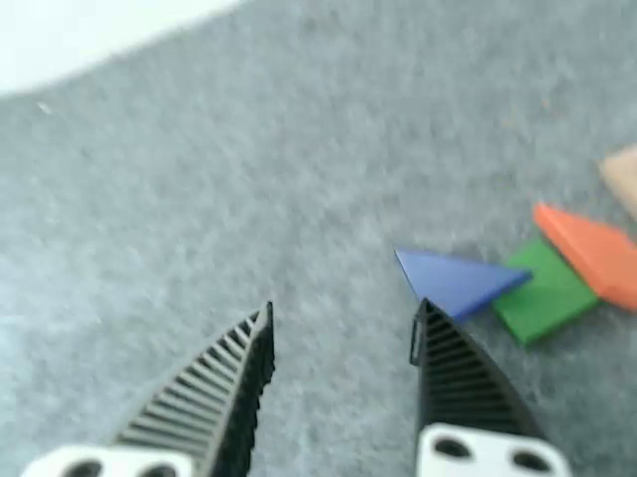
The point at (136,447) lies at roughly 7.7 cm from the camera.
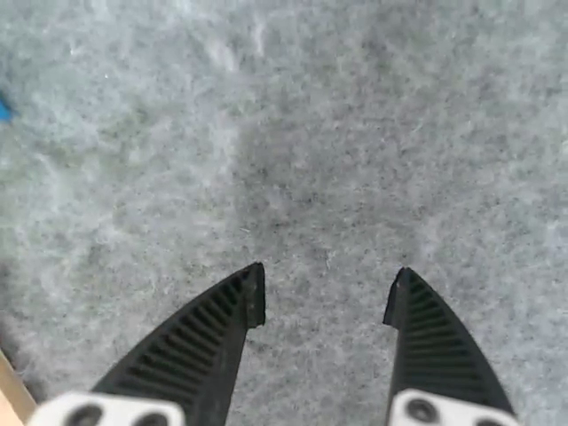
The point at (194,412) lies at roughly 7.6 cm from the camera.
